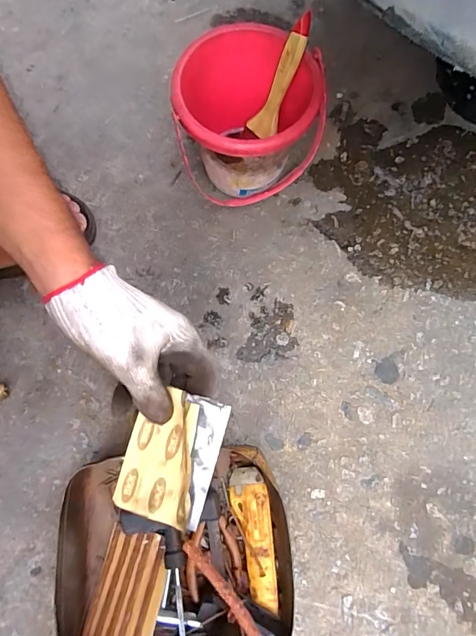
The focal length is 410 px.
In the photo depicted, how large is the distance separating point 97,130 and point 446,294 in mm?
503

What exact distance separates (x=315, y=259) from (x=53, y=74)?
46.1cm

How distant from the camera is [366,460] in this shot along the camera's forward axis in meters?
0.45

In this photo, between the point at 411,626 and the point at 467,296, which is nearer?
the point at 411,626

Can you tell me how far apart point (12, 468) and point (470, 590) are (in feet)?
1.64

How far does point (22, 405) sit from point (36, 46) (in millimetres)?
518

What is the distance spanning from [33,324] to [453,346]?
495 mm

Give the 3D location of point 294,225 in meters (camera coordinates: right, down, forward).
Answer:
(0.071, -0.116, 0.525)

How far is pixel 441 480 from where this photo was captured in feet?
1.45

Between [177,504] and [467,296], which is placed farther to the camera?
[467,296]

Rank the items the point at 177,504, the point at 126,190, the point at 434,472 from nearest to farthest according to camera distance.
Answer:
the point at 177,504 → the point at 434,472 → the point at 126,190

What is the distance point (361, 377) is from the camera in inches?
18.58

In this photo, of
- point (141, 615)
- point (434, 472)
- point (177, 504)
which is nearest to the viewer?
point (177, 504)

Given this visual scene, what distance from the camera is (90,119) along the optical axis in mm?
572

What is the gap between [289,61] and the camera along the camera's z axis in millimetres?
431

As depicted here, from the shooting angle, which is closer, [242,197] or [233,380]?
[233,380]

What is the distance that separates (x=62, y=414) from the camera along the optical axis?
0.46 m

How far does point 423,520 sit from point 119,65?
713 mm

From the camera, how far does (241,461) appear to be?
1.407ft

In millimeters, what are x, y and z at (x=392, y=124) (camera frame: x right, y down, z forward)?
(210, -262, 570)

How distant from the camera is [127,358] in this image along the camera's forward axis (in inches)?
10.98

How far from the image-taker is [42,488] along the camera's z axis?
0.44 meters

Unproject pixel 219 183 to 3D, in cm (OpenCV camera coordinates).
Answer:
(-2.3, -16.7, 51.6)
